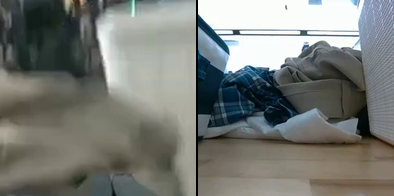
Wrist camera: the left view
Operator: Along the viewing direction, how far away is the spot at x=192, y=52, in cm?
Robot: 41.4 cm
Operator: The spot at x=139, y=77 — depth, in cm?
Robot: 42.5 cm
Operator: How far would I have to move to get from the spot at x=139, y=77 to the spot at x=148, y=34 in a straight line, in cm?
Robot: 4.4 cm
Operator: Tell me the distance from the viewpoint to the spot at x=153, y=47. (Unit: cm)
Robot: 41.4 cm
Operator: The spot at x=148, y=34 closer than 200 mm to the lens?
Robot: No
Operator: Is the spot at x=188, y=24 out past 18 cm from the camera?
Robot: Yes
